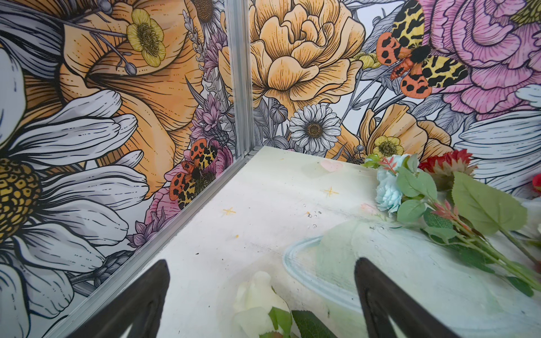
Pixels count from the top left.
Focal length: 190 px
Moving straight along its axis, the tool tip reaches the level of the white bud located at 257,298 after 4 centimeters.
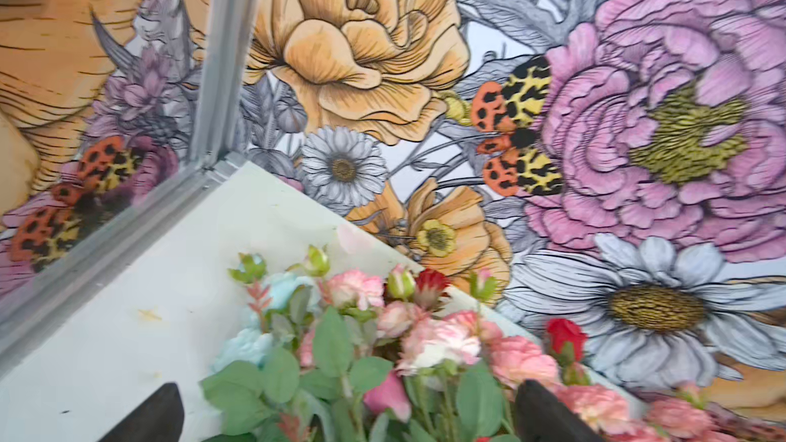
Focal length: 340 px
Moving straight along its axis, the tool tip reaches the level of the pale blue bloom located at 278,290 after 19 centimeters.
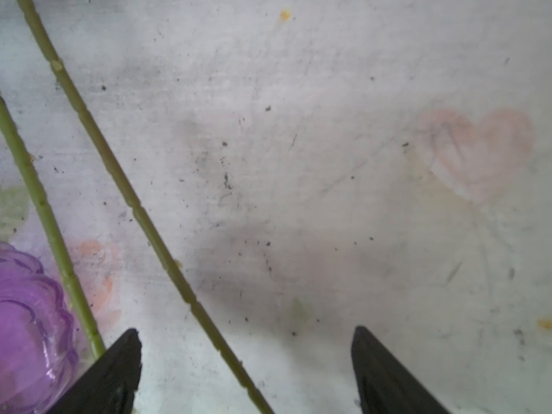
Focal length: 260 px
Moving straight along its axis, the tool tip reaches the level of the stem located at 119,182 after 6 centimeters.
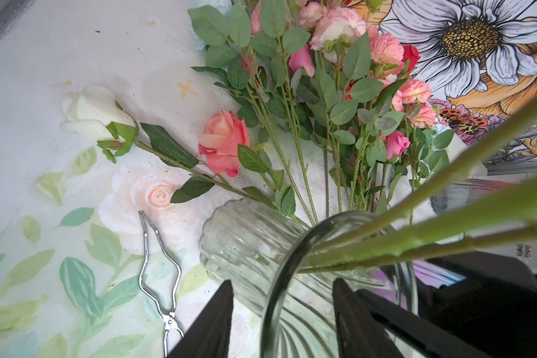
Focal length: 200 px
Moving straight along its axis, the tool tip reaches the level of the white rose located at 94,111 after 13 centimeters.
